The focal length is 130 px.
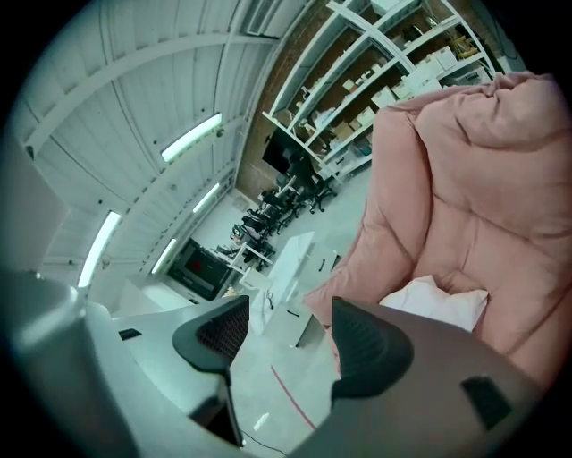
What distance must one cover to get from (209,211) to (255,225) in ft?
6.00

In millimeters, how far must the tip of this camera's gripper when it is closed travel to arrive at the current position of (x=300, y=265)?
1146

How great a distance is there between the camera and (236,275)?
495.7 centimetres

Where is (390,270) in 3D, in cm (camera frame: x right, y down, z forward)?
(30.4, 12.3, 34.4)

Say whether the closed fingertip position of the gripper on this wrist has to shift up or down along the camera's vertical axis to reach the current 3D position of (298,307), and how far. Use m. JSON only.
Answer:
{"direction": "down", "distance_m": 0.640}

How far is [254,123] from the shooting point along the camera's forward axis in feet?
10.22

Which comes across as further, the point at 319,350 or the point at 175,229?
the point at 175,229

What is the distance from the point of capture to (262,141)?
3.56 meters

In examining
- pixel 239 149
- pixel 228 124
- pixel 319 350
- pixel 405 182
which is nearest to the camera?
pixel 405 182

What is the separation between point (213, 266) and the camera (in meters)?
4.66

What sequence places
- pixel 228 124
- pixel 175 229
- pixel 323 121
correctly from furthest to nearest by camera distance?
pixel 175 229 → pixel 228 124 → pixel 323 121

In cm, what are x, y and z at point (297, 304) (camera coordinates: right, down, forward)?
(7.2, 66.7, 112.0)

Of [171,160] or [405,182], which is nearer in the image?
[405,182]

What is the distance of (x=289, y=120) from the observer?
101.42 inches

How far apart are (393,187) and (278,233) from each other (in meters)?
4.29

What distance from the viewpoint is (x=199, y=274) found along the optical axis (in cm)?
438.0

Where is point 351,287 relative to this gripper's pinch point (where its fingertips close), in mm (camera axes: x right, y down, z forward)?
(213, 137, 297)

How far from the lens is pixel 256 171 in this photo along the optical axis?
479.0 centimetres

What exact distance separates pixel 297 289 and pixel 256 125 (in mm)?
4077

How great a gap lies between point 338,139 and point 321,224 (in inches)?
66.18

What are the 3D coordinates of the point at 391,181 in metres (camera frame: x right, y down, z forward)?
(0.259, -0.123, 0.283)

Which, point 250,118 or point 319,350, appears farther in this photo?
point 250,118

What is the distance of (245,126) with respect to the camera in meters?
3.26

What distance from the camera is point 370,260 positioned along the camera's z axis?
0.38 metres

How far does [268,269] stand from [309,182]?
2329mm

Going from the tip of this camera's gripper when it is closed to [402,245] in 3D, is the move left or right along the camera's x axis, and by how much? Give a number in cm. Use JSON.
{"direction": "right", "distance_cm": 33.6}

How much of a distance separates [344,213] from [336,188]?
1099 mm
